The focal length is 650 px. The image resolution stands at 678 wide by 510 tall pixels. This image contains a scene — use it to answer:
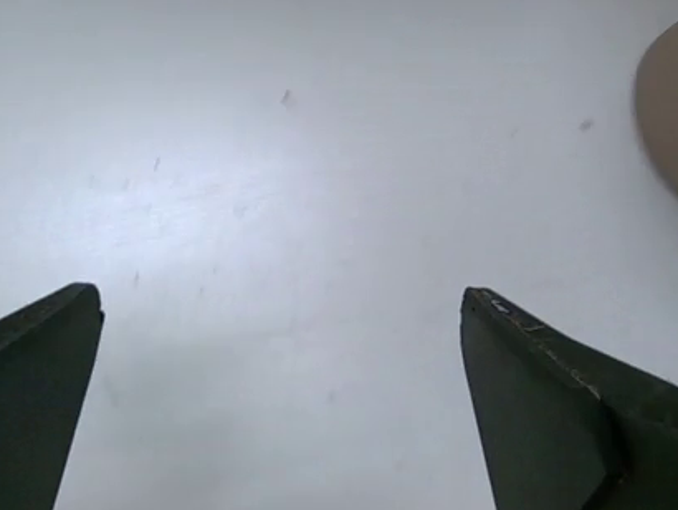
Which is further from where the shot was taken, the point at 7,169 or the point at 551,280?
the point at 551,280

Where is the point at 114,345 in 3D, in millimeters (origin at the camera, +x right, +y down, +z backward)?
(-121, 49, -346)

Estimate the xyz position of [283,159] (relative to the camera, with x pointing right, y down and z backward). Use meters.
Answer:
(-0.034, -0.058, -0.390)

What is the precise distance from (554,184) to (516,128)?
0.148 ft

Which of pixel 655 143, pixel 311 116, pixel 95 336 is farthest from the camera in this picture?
pixel 655 143

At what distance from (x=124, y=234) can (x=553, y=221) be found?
27.1 centimetres

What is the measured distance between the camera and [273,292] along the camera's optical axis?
14.74 inches

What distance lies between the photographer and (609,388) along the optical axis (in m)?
0.089

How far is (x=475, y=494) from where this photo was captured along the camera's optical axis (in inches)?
15.18

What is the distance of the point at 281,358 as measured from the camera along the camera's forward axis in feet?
1.210

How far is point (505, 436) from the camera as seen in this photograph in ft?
0.393

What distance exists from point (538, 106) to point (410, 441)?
0.238 m

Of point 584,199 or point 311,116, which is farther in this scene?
point 584,199

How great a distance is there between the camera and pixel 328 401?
0.372m

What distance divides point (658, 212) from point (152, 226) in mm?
339

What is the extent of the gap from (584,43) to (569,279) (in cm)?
17.3

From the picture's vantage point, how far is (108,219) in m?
0.356

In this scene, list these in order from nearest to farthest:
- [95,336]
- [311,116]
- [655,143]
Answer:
[95,336]
[311,116]
[655,143]

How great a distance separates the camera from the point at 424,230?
407 millimetres

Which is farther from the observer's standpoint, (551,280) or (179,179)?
(551,280)

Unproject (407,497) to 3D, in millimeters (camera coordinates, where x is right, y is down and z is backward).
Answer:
(38, 136, -374)

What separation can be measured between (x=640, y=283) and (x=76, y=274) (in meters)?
0.356

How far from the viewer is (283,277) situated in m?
0.377
